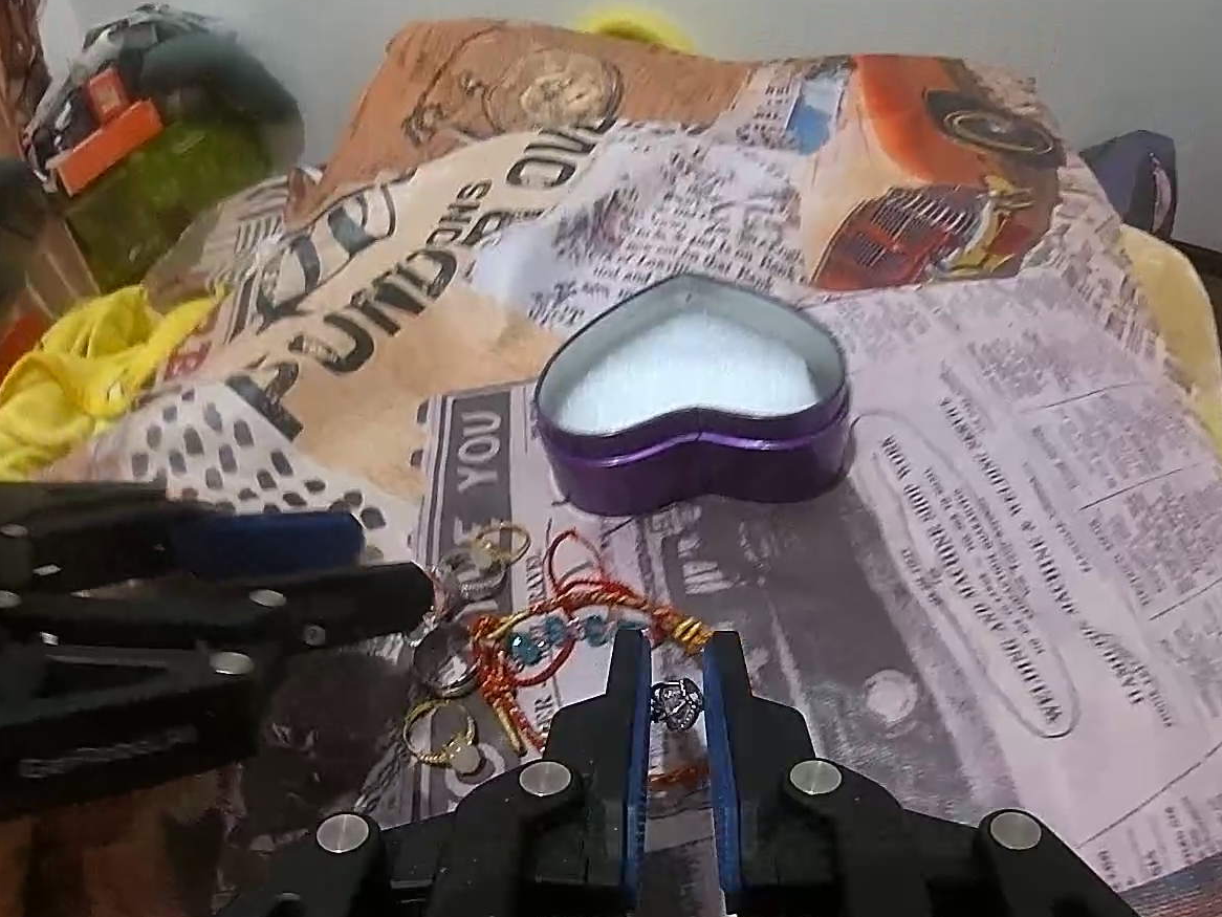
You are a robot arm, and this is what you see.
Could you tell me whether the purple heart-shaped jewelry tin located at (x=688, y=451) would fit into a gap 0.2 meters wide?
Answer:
yes
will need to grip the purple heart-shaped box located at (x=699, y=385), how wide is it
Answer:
about 0.099 meters
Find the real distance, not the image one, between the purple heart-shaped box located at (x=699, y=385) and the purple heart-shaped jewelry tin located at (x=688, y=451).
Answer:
about 0.033 meters
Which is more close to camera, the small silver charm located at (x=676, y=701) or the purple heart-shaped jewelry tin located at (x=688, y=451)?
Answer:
the small silver charm
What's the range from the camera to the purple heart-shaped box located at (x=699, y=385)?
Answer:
about 0.216 meters
